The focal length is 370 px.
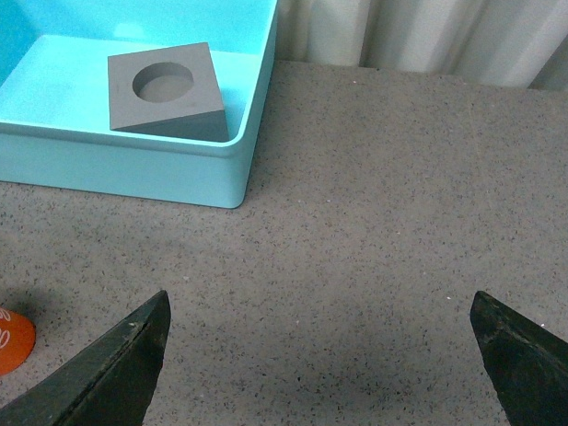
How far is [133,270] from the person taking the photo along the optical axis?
30.9 centimetres

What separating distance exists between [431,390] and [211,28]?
1.421 feet

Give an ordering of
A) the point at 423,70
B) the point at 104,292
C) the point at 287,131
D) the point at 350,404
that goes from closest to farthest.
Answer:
the point at 350,404, the point at 104,292, the point at 287,131, the point at 423,70

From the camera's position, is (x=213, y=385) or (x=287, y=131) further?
(x=287, y=131)

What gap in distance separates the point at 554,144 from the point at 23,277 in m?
0.54

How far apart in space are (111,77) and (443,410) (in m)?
0.37

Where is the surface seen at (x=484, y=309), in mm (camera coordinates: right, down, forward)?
(52, 25, 94)

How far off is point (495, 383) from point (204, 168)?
9.20 inches

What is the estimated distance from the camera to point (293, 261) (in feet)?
1.04

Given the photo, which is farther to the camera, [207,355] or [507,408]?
[207,355]

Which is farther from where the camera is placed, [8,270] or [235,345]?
[8,270]

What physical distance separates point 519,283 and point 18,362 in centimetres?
40.5

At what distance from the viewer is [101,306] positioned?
293 mm

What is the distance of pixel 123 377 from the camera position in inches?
2.94

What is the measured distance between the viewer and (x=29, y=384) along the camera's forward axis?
262 millimetres

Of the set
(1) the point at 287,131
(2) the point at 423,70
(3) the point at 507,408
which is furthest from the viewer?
(2) the point at 423,70

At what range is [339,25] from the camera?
0.42 m

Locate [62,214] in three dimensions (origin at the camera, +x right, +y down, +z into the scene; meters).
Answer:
(-0.204, 0.002, 0.334)

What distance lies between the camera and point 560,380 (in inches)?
2.80

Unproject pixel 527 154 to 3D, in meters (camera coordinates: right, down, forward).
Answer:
(0.260, -0.063, 0.389)

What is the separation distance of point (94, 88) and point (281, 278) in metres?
0.31

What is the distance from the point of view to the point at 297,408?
260 millimetres

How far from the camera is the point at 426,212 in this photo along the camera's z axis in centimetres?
34.7
